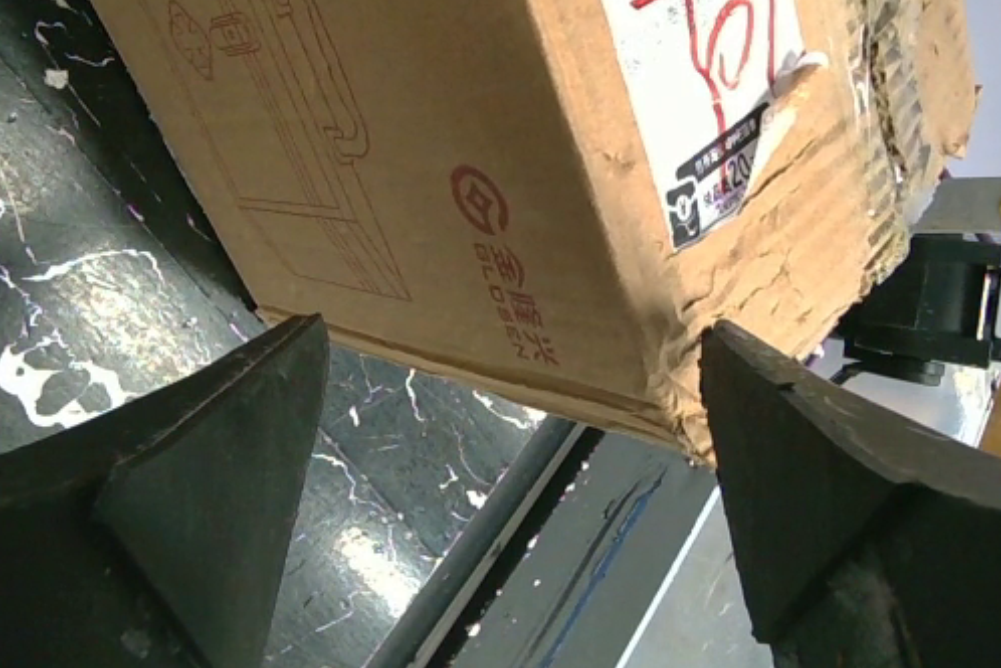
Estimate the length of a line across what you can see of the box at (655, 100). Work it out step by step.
Actual size ≈ 25.4 cm
Edge pixels: (147, 100), (973, 100)
Size in pixels = 973 − 147 = 826 px
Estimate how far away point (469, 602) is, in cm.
37.6
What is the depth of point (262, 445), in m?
0.113
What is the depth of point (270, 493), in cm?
11.6
